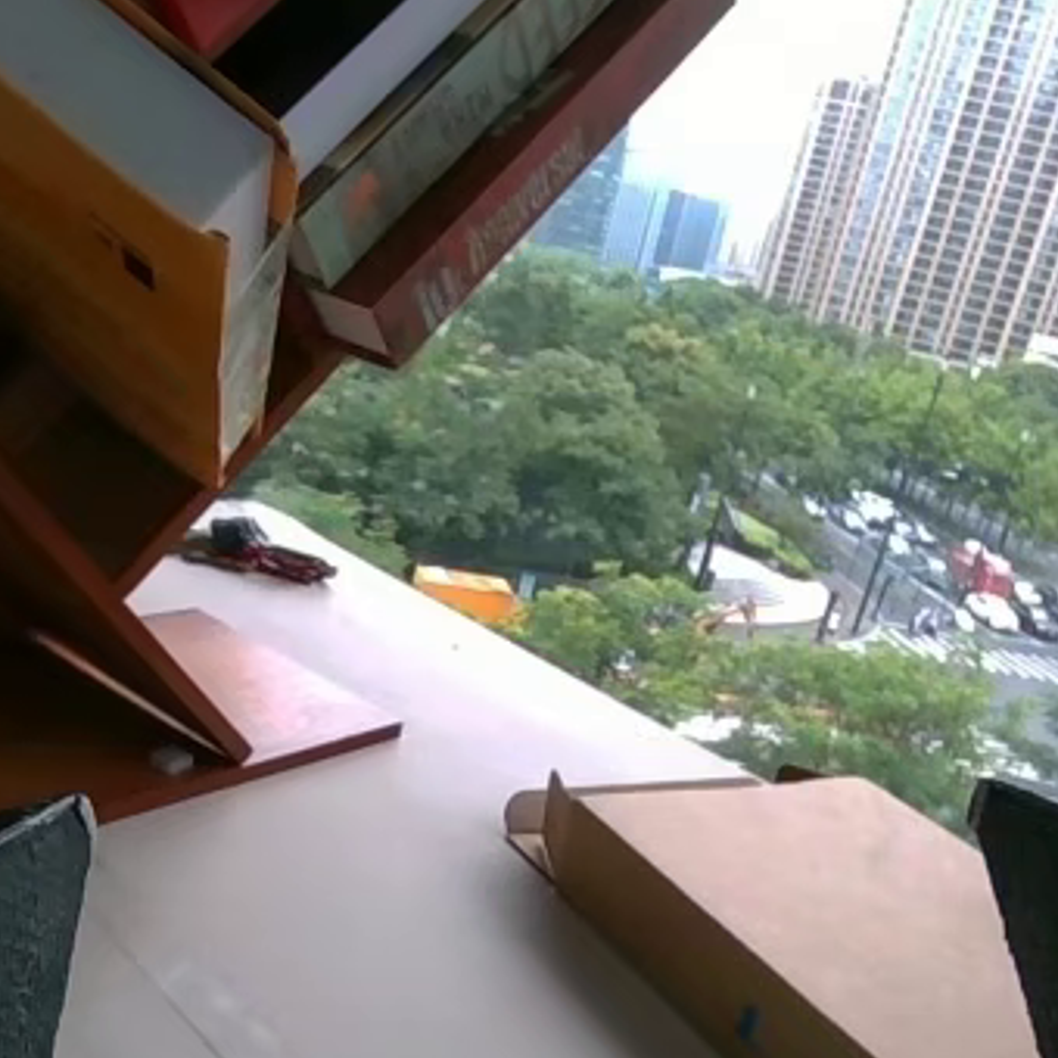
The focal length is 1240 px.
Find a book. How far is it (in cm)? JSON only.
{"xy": [508, 178], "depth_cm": 38.8}
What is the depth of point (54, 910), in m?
0.094
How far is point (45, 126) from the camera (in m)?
0.232
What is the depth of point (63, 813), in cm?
9.7
